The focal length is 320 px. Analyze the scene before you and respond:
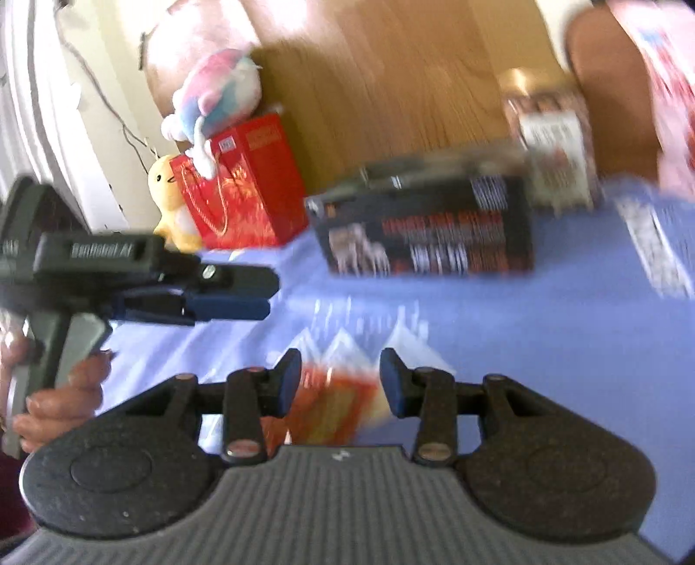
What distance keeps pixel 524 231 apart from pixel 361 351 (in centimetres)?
14.3

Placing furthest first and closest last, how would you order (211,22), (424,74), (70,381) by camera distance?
(211,22)
(424,74)
(70,381)

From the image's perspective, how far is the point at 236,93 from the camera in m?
0.393

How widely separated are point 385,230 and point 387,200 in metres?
0.027

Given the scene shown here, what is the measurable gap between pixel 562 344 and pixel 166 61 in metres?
0.795

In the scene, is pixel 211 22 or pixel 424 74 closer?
pixel 424 74

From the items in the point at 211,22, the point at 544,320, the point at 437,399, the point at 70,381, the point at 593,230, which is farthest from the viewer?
the point at 211,22

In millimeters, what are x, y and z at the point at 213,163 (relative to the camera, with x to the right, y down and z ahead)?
(-175, -162, 412)

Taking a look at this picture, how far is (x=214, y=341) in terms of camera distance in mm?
300

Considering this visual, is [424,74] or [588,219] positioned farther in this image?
[424,74]

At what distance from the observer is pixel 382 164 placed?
36.7cm

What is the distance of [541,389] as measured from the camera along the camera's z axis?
13.4cm

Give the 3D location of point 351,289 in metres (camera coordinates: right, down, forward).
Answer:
(0.011, 0.010, 0.291)

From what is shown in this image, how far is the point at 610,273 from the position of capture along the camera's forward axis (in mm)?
175

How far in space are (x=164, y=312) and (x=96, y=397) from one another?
75mm

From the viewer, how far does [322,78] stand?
16.45 inches

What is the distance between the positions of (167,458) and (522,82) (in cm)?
37.2

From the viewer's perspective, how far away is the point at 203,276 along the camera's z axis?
0.475ft

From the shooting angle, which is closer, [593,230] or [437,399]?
[437,399]

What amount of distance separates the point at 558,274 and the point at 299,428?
0.209m

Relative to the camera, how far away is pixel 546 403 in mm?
66

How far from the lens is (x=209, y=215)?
0.527 meters

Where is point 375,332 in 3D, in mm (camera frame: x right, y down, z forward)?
(26, 39, 229)
